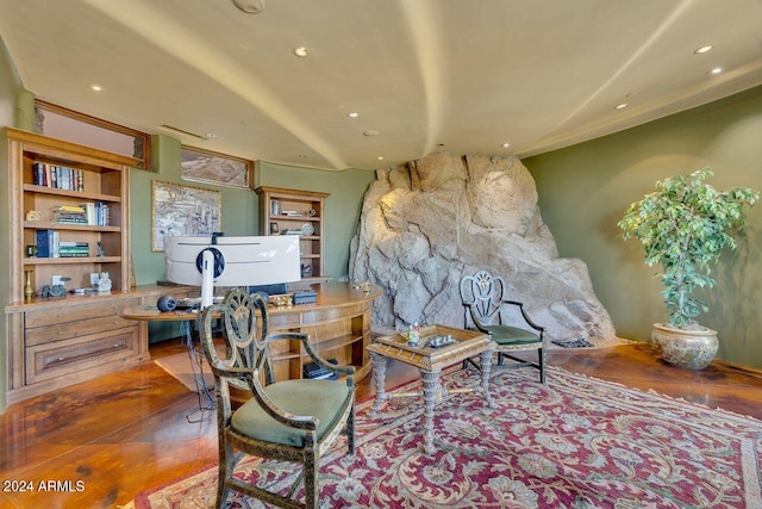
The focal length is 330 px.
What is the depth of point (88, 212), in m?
3.33
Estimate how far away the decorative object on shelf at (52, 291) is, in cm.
301.4
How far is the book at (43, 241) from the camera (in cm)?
302.3
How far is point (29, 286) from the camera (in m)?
2.92
